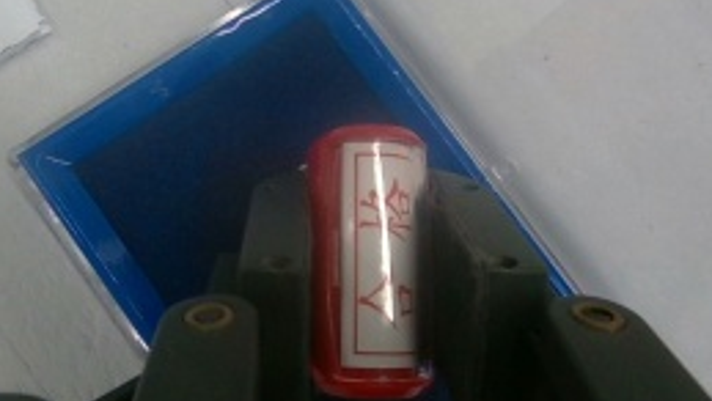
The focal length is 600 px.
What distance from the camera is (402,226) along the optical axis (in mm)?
92

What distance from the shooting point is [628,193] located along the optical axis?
0.164 meters

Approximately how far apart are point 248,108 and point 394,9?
53 mm

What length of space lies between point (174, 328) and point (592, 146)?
0.131 metres

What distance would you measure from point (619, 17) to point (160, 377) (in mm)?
162

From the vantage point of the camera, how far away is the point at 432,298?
0.092 meters

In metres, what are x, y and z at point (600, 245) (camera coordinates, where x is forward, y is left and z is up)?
(0.161, -0.063, -0.012)

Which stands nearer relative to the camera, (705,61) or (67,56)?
(67,56)

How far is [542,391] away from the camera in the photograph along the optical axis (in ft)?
0.243

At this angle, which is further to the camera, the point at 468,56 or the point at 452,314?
the point at 468,56

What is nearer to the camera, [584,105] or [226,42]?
[226,42]

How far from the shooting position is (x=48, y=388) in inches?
5.17

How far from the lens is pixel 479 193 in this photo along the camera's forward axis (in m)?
0.096

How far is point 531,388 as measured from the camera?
7.6 cm

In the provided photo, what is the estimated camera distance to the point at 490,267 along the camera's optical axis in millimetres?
75

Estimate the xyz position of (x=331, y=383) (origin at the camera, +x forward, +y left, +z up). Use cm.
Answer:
(8.9, 0.4, -2.7)

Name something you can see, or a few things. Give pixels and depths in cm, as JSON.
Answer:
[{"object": "red cylinder-shaped stamp", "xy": [366, 259], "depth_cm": 9.0}, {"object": "blue ink-pad box", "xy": [185, 155], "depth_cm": 13.0}]

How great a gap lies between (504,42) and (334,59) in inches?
2.07
